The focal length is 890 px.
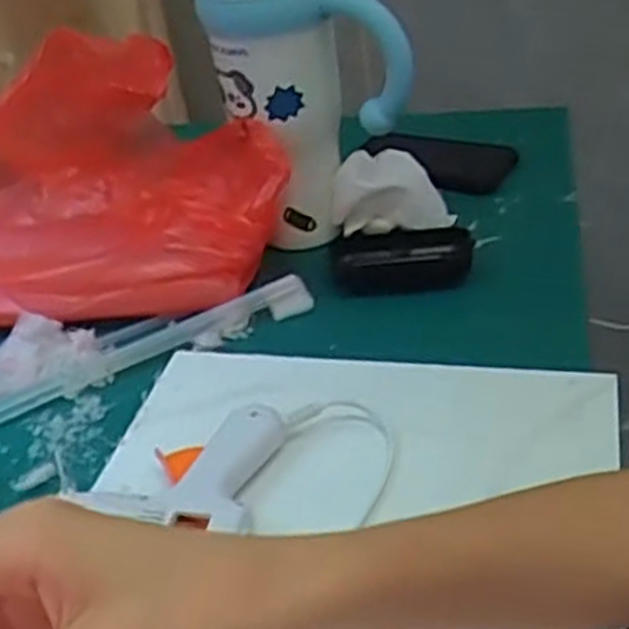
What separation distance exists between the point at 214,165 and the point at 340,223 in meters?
0.113

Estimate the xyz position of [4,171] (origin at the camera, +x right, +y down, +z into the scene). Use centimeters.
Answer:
(-23.8, -11.1, 69.7)

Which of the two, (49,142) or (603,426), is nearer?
(603,426)

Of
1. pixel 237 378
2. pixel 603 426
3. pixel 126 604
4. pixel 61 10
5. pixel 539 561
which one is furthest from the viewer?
pixel 61 10

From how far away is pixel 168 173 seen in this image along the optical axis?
27.16 inches

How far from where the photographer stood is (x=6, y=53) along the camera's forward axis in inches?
42.56

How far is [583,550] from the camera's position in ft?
1.068

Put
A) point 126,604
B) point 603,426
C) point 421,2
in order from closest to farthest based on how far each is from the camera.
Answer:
point 126,604 → point 603,426 → point 421,2

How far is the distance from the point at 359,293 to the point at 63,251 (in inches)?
8.92

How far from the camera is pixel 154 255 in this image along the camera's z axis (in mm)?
666

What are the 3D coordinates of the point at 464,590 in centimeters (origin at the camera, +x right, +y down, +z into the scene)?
(5.1, 9.3, 30.2)

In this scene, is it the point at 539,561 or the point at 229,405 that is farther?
the point at 229,405

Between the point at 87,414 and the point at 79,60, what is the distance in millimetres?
246

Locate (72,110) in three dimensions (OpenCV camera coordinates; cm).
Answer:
(-17.6, -14.9, 65.6)

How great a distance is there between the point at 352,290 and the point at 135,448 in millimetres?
212

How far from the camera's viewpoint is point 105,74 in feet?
2.059

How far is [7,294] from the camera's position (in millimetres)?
672

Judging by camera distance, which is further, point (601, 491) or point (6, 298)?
point (6, 298)

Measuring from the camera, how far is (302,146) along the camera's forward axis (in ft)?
2.265

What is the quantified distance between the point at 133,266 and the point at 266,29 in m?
0.197

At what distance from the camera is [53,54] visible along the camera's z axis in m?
0.629

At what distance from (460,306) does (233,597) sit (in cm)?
46.5

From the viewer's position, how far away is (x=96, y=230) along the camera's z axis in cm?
67.3
